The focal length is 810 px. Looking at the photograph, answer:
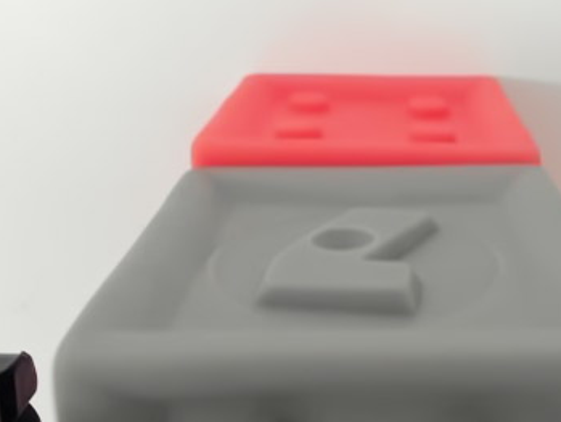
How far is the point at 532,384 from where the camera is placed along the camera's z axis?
0.242ft

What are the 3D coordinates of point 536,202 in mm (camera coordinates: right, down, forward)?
(34, -1, 106)

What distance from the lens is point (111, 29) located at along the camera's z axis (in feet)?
0.57

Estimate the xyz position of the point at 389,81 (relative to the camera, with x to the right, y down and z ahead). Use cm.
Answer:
(2.2, -2.7, 16.6)

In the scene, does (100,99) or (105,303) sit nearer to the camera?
(105,303)

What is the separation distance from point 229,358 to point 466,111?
83mm

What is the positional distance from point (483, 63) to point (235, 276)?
9.6 cm

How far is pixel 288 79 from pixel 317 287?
8.9 centimetres

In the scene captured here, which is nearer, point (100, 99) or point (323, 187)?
point (323, 187)

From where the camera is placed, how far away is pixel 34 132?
183 mm

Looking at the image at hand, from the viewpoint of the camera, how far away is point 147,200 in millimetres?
185

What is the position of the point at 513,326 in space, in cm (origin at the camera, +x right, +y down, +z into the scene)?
(2.2, 1.1, 7.7)

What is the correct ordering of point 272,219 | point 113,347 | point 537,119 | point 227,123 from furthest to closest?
point 537,119, point 227,123, point 272,219, point 113,347

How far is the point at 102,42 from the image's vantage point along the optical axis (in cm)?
17.5

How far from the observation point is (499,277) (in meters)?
0.09

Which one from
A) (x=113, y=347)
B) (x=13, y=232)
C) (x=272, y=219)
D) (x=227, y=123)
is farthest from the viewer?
(x=13, y=232)

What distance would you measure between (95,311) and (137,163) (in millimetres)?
102

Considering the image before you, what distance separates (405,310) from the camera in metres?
0.08

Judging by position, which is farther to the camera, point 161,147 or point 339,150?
point 161,147

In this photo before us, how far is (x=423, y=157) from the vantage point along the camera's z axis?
121mm

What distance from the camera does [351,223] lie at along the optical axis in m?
0.10

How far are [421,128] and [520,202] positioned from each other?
1.31 inches
